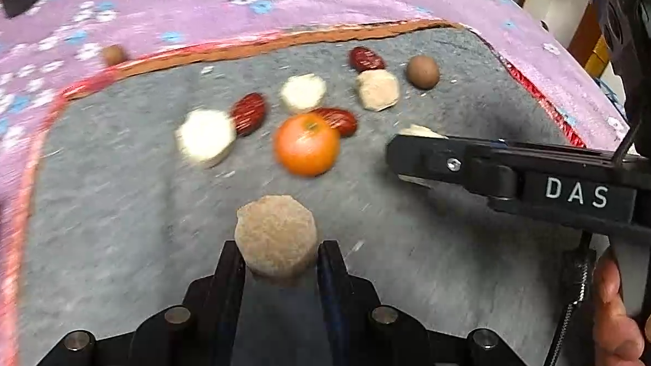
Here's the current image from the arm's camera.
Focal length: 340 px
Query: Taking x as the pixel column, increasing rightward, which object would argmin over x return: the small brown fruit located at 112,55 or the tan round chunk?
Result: The small brown fruit.
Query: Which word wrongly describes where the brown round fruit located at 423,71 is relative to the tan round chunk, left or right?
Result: Left.
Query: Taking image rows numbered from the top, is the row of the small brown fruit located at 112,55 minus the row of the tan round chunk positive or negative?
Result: Negative.
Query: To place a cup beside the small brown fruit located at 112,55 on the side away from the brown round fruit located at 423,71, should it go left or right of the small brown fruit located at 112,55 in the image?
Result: Left.
